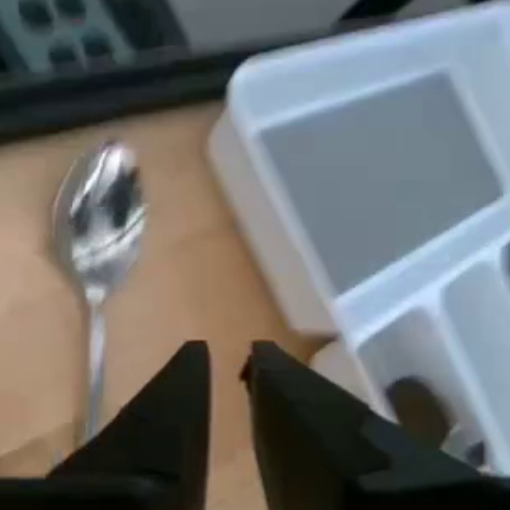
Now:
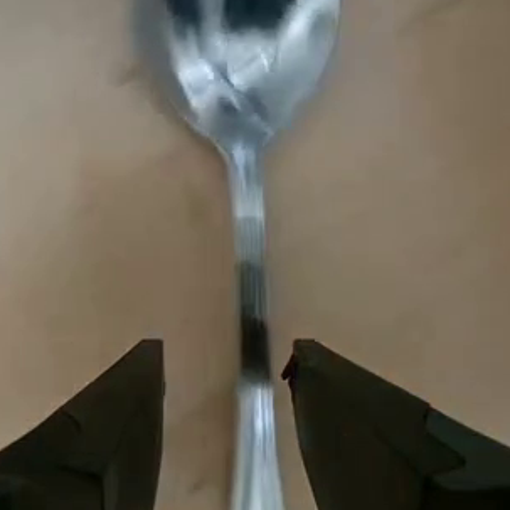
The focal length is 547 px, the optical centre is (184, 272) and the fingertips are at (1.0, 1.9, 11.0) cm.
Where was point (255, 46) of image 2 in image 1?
[107, 242]
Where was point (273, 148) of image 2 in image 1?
[111, 298]
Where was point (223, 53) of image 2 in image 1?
[93, 244]
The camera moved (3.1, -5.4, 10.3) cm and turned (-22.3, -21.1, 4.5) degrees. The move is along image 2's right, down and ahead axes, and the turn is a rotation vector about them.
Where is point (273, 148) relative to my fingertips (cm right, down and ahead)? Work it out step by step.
Match in image 1: (111, 298)
Lens distortion: small
Without the rotation = (111, 298) rotated by (22.3, 21.1, -4.5) degrees = (313, 71)
Disparity in y = 71 - 148 = -77 px
Pixels from centre = 71 - 272 = -201 px
Depth = (focal length * move down - pixels from centre * move ahead) / disparity = (547 * (-5.4) - (-201) * 10.3) / (-77) = (-2953.8 - (-2070.3)) / (-77) = -883.5 / (-77) = 11.5 cm
Right of the camera = (x - centre x) * depth / focal length = (273 - 184) * 11.5 / 547 = 1.9 cm
Down from the camera = (y - centre y) * depth / focal length = (148 - 272) * 11.5 / 547 = -2.6 cm
Offset = (right, down, depth) - fingertips = (1.9, -2.6, 11.5) - (1.0, 1.9, 11.0) = (0.9, -4.5, 0.5) cm
Between the fingers? no
